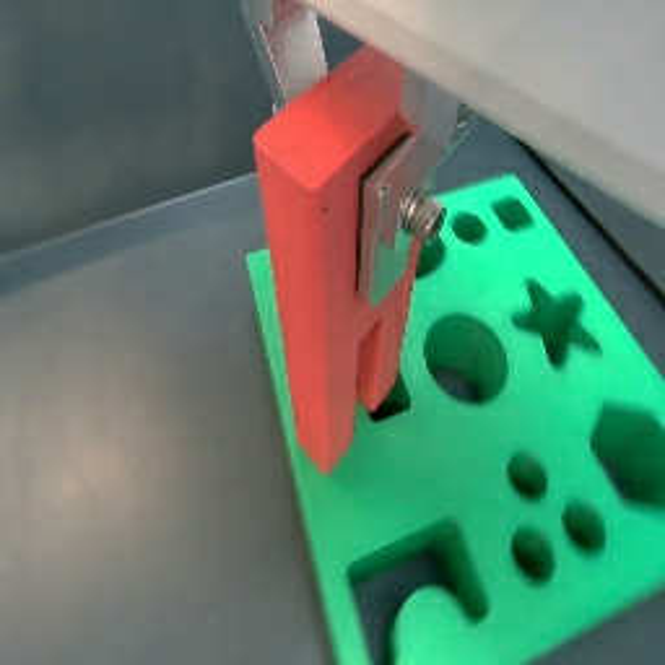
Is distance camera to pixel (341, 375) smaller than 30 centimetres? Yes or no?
yes
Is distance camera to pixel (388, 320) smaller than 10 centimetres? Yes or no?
no
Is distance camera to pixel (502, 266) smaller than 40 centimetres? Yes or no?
yes
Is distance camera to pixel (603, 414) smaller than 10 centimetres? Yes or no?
no
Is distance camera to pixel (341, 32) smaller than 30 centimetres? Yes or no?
no
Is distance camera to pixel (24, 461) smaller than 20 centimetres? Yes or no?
no
